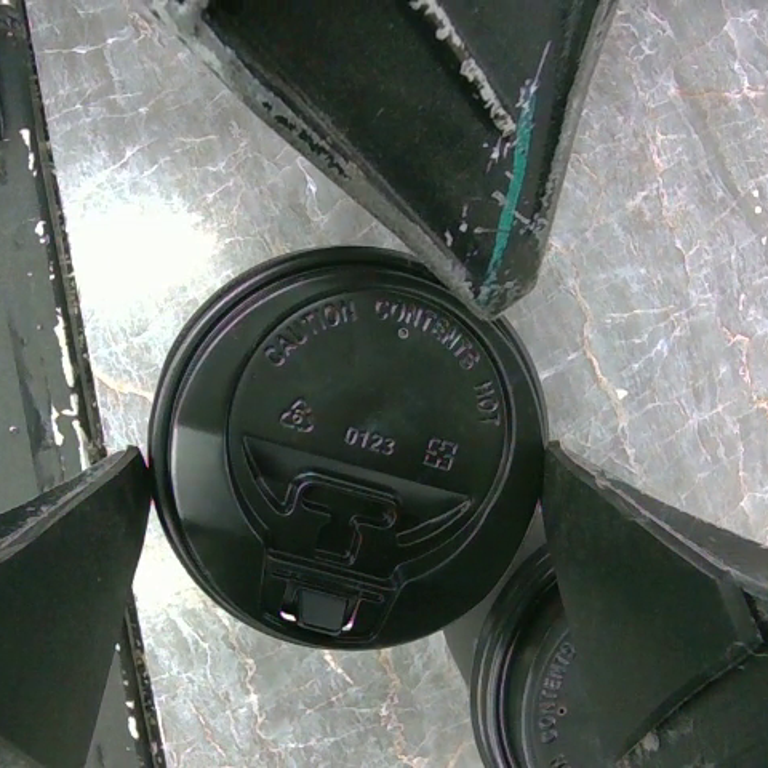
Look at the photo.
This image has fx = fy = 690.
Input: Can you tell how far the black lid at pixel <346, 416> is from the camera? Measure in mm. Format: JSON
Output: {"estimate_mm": 140}
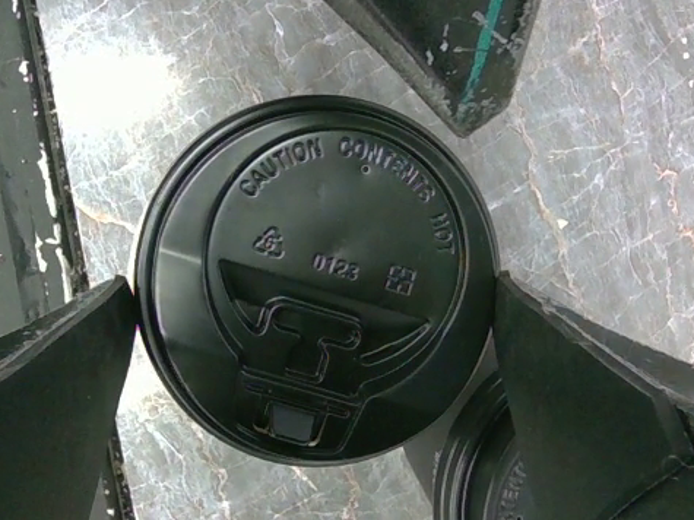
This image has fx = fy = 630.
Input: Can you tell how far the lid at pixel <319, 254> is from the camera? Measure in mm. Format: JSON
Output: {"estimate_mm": 140}
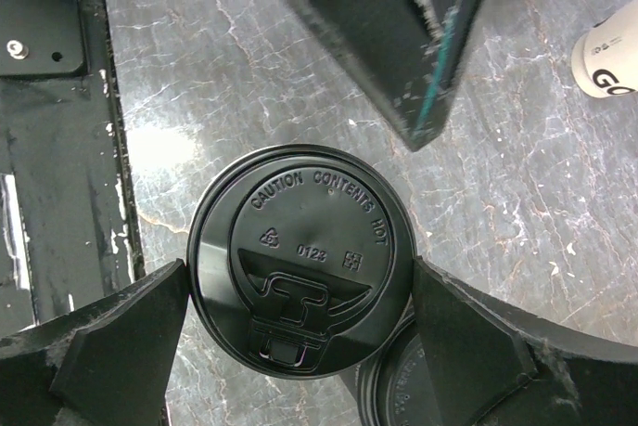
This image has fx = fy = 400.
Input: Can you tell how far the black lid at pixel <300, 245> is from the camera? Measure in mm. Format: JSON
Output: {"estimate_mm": 141}
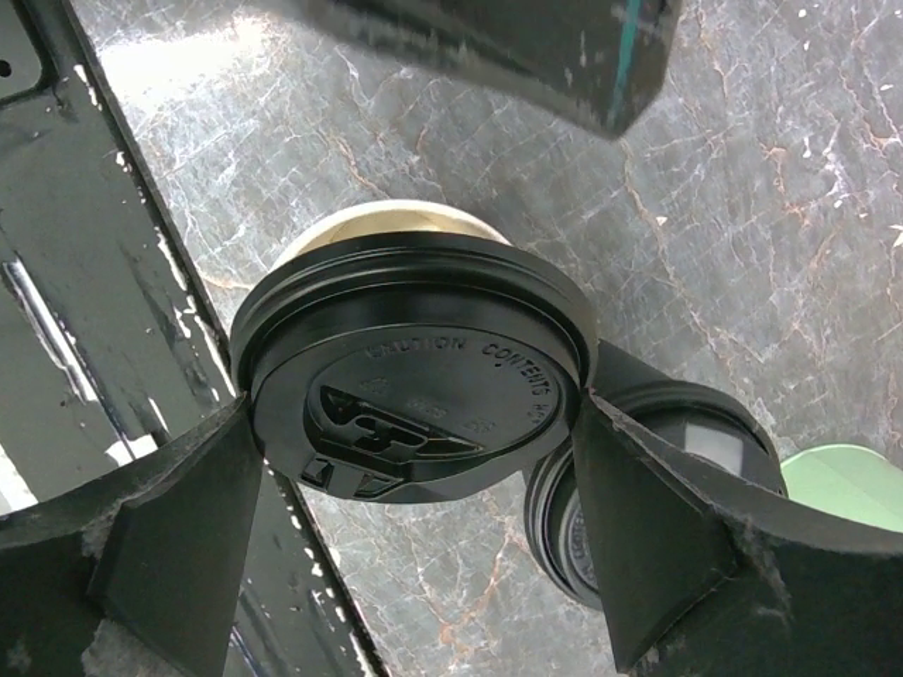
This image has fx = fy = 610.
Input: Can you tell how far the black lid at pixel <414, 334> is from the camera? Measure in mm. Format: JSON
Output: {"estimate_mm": 118}
